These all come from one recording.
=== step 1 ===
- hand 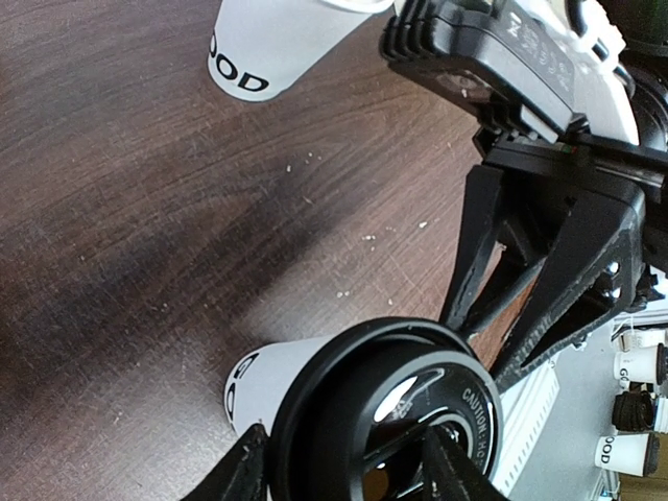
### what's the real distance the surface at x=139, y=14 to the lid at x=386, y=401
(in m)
0.278m.

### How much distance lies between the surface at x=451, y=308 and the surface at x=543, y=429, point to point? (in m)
0.365m.

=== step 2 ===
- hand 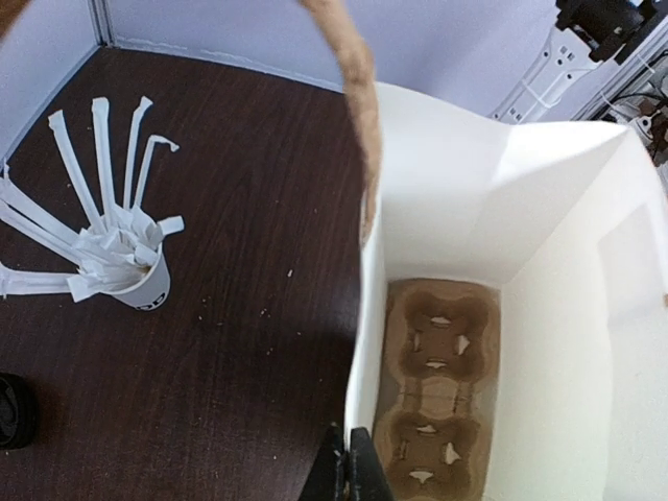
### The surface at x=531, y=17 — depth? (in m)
0.430m.

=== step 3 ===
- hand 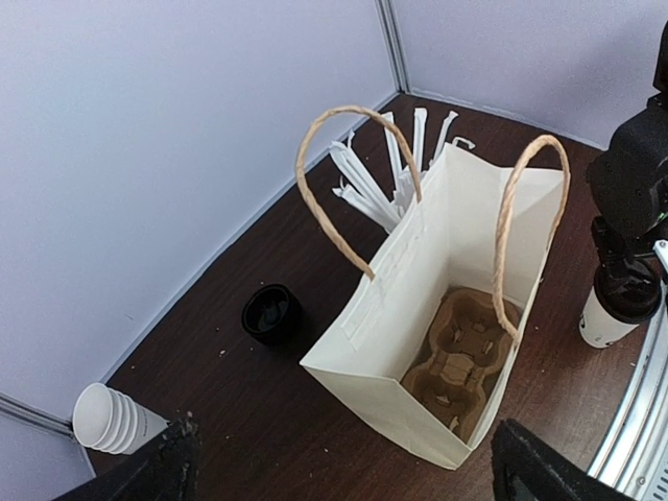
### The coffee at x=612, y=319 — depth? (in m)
0.303m.

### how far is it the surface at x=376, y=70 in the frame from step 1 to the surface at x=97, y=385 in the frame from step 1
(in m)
0.326m.

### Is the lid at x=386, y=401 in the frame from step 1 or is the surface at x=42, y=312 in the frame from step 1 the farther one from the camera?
The surface at x=42, y=312 in the frame from step 1.

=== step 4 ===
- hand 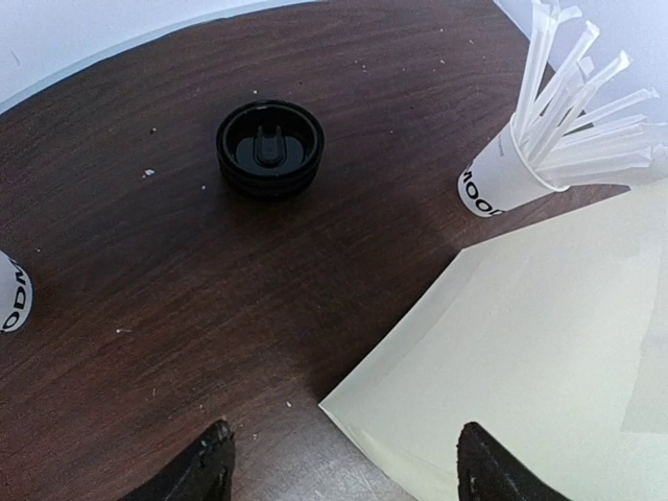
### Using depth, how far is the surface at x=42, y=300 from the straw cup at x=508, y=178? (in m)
0.433m.

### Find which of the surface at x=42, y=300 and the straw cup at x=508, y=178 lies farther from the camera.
The straw cup at x=508, y=178.

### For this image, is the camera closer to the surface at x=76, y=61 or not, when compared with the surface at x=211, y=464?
No.

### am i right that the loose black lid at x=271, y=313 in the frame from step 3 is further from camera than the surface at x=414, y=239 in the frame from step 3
Yes.

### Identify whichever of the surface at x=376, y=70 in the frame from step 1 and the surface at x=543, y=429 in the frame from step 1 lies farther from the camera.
The surface at x=543, y=429 in the frame from step 1.

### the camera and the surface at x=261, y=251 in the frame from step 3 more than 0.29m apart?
Yes.

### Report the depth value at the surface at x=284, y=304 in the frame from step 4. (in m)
0.289m.

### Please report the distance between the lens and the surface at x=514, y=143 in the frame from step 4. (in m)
0.274m.

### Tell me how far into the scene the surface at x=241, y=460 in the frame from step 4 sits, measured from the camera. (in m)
0.245m.

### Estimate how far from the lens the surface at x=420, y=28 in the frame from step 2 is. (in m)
0.502m.

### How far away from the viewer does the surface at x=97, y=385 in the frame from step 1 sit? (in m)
0.142m.

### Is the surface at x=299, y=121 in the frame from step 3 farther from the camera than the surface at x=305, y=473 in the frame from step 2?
Yes.

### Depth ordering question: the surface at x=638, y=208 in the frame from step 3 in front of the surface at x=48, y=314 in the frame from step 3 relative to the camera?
Yes.

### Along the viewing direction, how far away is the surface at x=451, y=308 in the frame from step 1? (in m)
0.136m.

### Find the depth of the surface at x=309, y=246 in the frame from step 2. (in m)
0.461m.

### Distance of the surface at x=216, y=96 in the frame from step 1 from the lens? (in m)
0.204m.

